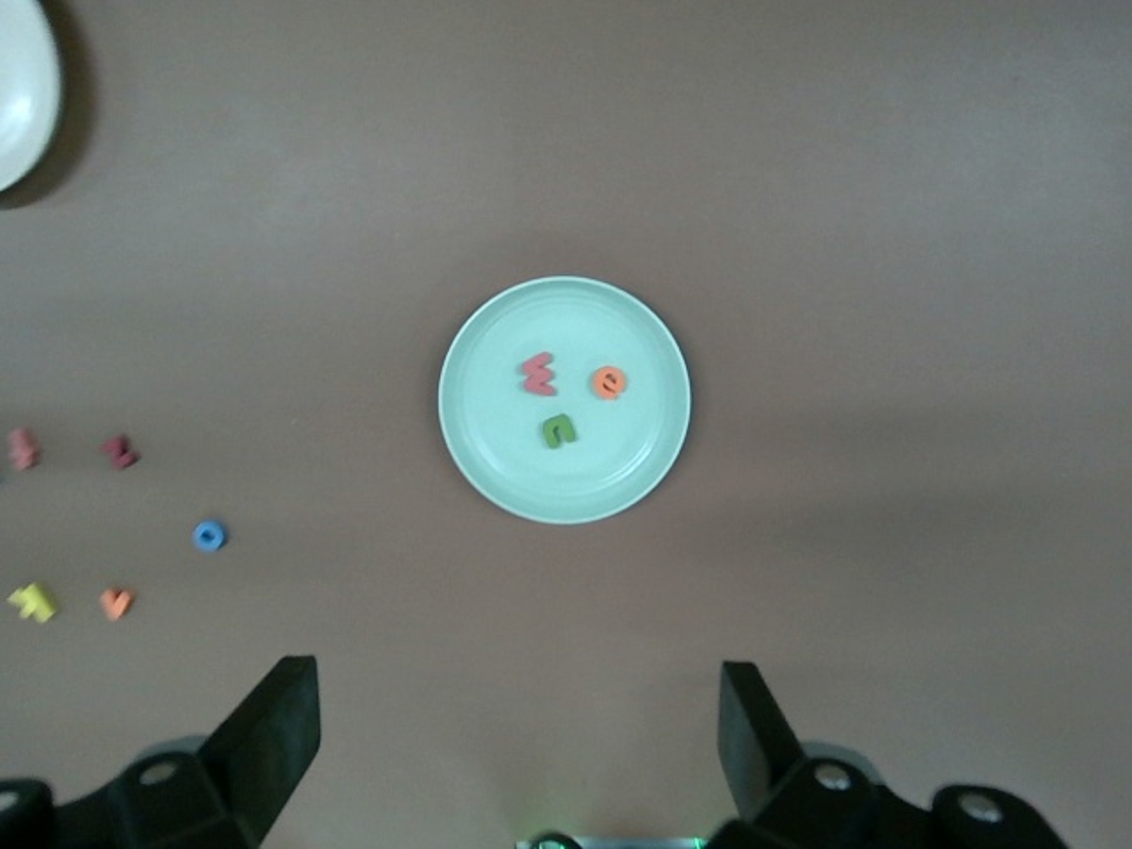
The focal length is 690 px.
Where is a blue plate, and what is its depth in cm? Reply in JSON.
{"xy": [591, 326], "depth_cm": 54.6}
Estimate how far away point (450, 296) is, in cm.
55.0
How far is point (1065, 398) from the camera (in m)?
0.555
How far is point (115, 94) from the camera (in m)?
0.523
